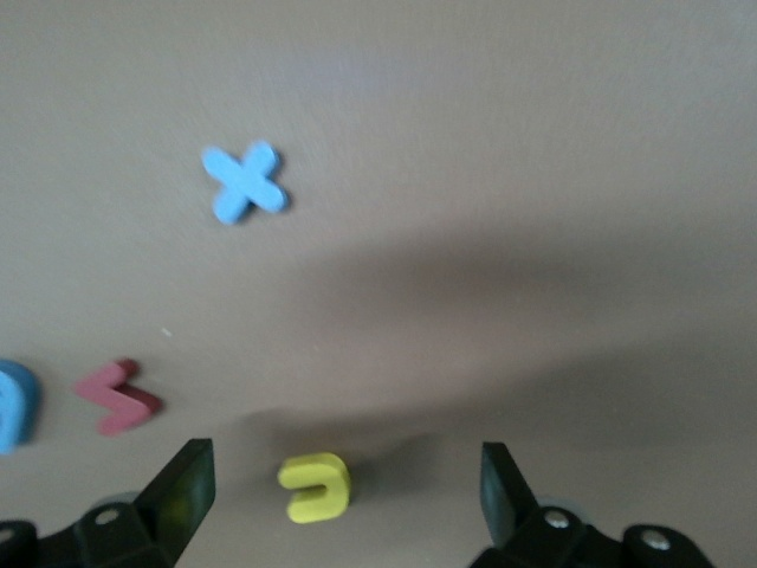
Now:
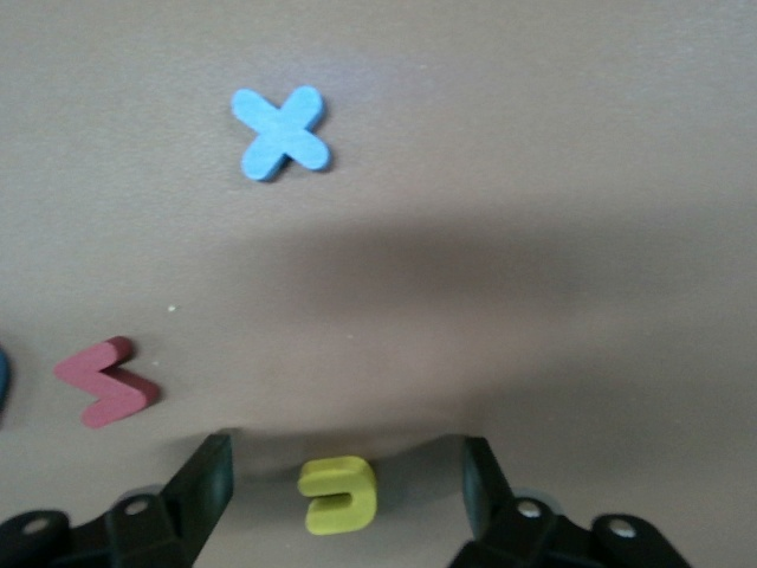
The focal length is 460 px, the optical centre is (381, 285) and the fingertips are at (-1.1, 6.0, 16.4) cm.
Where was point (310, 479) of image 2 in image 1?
[289, 474]
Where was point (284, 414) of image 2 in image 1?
[266, 418]
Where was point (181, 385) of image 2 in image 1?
[179, 397]
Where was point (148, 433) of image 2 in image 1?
[153, 440]
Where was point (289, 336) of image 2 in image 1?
[268, 352]
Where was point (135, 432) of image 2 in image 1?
[142, 439]
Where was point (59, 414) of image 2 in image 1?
[80, 426]
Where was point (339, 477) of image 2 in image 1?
[315, 471]
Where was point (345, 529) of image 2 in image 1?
[323, 517]
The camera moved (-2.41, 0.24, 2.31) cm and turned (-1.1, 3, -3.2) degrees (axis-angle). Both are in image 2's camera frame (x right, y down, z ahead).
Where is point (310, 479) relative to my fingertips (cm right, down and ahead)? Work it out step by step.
In image 1: (289, 474)
Lens distortion: small
Without the rotation = (289, 474) rotated by (1.1, -3, 3.2) degrees = (254, 460)
Disparity in x = 254 - 310 = -56 px
Pixels from centre = 254 - 381 = -127 px
Depth = (focal length × move right - pixels from centre × move ahead) / disparity = (460 × (-2.41) - (-127) × 2.31) / (-56) = (-1108.6 - (-293.37)) / (-56) = -815.23 / (-56) = 14.6 cm
Right of the camera = (x - centre x) × depth / focal length = (310 - 381) × 14.6 / 460 = -2.3 cm
Down from the camera = (y - centre y) × depth / focal length = (479 - 285) × 14.6 / 460 = 6.2 cm
Offset = (right, down, depth) - fingertips = (-2.3, 6.2, 14.6) - (-1.1, 6.0, 16.4) = (-1.2, 0.2, -1.8) cm
Between the fingers? yes
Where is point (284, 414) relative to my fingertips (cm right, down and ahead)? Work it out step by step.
In image 1: (266, 418)
Lens distortion: small
Without the rotation = (266, 418) rotated by (1.1, -3, 3.2) degrees = (234, 403)
Disparity in x = 234 - 284 = -50 px
Pixels from centre = 234 - 381 = -147 px
Depth = (focal length × move right - pixels from centre × move ahead) / disparity = (460 × (-2.41) - (-147) × 2.31) / (-50) = (-1108.6 - (-339.57)) / (-50) = -769.03 / (-50) = 15.4 cm
Right of the camera = (x - centre x) × depth / focal length = (284 - 381) × 15.4 / 460 = -3.2 cm
Down from the camera = (y - centre y) × depth / focal length = (414 - 285) × 15.4 / 460 = 4.3 cm
Offset = (right, down, depth) - fingertips = (-3.2, 4.3, 15.4) - (-1.1, 6.0, 16.4) = (-2.1, -1.7, -1.0) cm
Between the fingers? maybe
